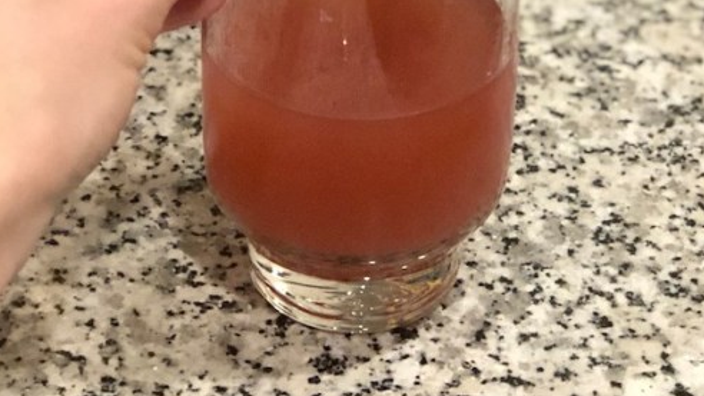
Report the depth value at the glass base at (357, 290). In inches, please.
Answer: Somewhere near 23.8 inches.
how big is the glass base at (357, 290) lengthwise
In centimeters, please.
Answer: My estimate is 5.0 centimeters.
